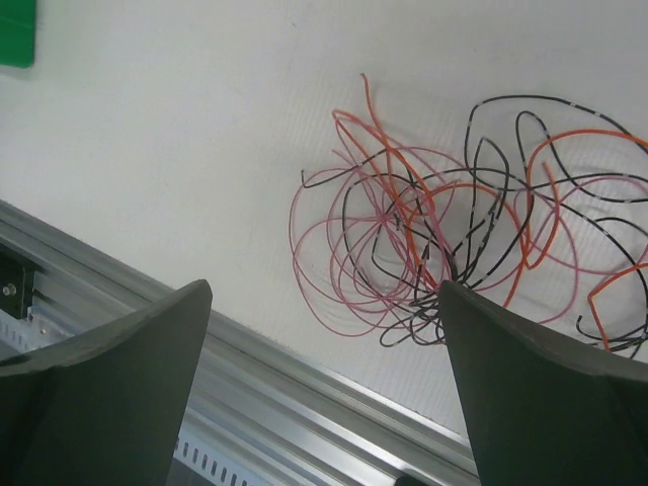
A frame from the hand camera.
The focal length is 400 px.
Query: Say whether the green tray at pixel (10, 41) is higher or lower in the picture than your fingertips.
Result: higher
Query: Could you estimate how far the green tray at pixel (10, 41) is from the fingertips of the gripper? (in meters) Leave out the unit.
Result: 0.383
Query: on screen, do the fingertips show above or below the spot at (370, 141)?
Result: below
